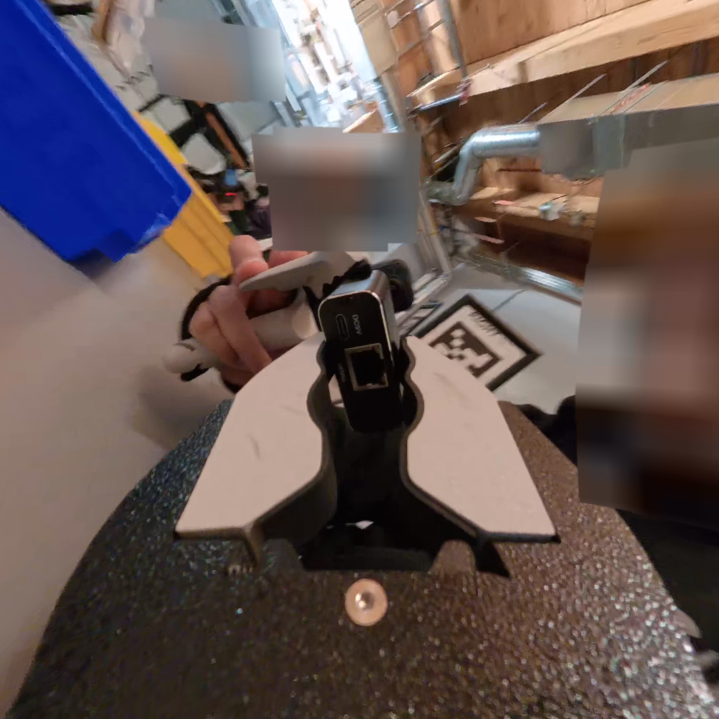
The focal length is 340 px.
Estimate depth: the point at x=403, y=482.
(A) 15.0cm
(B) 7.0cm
B

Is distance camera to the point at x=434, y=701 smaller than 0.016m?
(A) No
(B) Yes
A

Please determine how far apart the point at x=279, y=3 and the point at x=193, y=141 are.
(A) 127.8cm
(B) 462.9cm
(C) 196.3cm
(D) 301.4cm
C

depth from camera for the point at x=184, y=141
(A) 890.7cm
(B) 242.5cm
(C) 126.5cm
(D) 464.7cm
B

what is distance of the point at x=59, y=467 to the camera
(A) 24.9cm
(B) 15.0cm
B

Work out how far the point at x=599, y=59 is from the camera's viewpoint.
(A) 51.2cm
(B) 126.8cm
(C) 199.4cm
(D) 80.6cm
C

